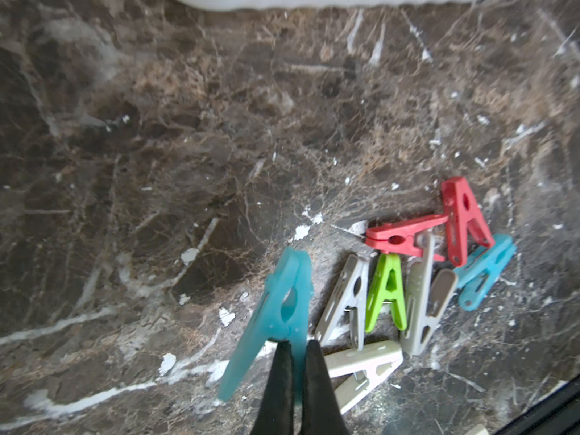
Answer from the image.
the surface at (x=452, y=334) range from camera	0.18 m.
the surface at (x=110, y=14) depth from viewpoint	0.11 m.
camera proximity the surface at (x=394, y=132) vs the surface at (x=114, y=128)	The surface at (x=114, y=128).
the surface at (x=345, y=363) z-depth	0.15 m.
measured depth of the teal clothespin seen at (x=275, y=312)	0.08 m.
the surface at (x=286, y=312) or the surface at (x=510, y=320) nearer camera	The surface at (x=286, y=312).
measured distance the surface at (x=286, y=312) to the surface at (x=110, y=14)	0.15 m.
